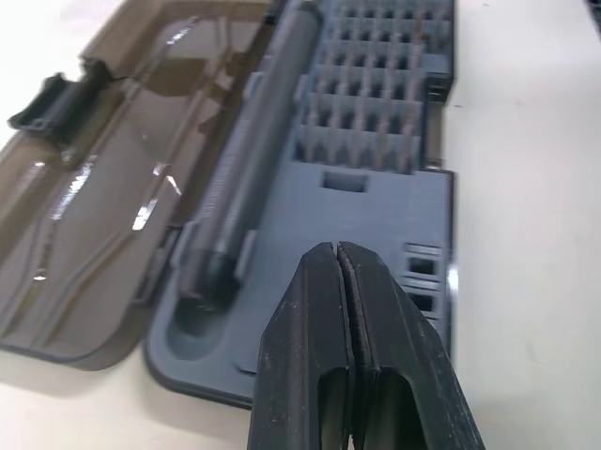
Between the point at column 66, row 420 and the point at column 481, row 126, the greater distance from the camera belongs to the point at column 481, row 126.
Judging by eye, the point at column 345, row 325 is 6.4 centimetres from the camera.
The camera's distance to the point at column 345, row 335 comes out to 6.2 centimetres.
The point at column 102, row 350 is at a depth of 10.2 centimetres.
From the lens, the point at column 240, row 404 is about 8.5 centimetres away.
